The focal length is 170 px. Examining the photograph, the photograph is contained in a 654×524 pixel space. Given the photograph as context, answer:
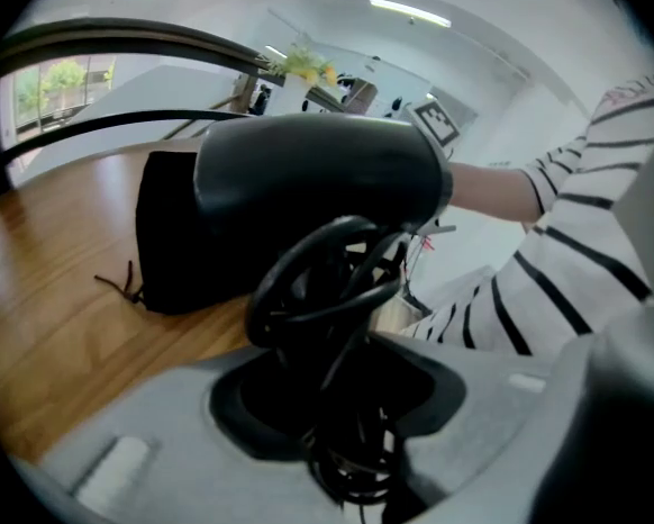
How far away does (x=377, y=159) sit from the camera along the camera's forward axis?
64 millimetres

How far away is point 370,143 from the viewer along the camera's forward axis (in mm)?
63

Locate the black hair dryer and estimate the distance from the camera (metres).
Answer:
(309,174), 0.062 metres

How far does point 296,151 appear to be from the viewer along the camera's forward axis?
0.194ft

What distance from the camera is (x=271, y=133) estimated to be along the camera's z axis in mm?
57

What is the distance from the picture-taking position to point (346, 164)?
6.3cm

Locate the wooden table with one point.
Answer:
[42, 303]

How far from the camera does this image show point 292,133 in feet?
0.191

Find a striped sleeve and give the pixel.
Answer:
(553, 175)

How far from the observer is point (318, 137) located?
0.059 m

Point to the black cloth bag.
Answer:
(163,246)

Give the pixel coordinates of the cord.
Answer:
[309, 291]

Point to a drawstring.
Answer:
(114, 285)
